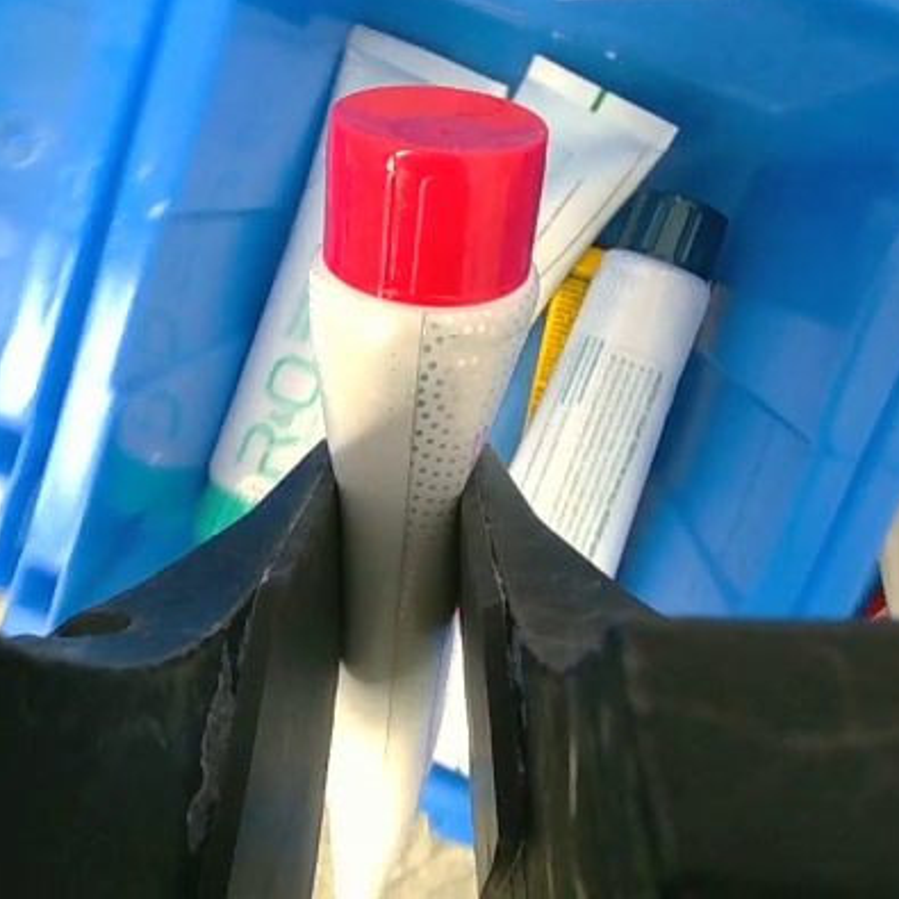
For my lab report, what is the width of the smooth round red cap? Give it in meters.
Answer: 0.024
